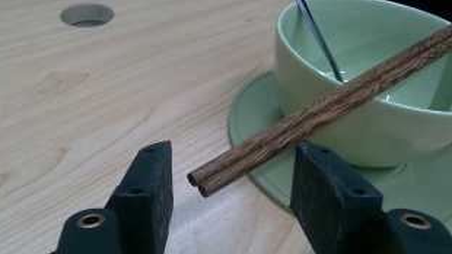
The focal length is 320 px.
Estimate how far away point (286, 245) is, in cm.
16.2
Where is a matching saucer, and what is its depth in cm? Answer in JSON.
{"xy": [425, 186], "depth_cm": 19.0}
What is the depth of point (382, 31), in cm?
21.6
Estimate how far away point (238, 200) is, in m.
0.178
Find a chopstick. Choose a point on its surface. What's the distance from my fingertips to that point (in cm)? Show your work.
Where the fingertips would meet: pixel (229, 171), depth ~ 11.4 cm
Chopstick: pixel (366, 91), depth ~ 12.6 cm
Forward = object depth - fingertip depth = 12.6 - 11.4 = 1.2 cm
Right of the fingertips ~ 5.6 cm
Down from the fingertips ~ -3.1 cm
Straight-line distance = sqrt(forward**2 + right**2 + down**2) = sqrt(1.2**2 + 5.6**2 + (-3.1)**2) = 6.5 cm
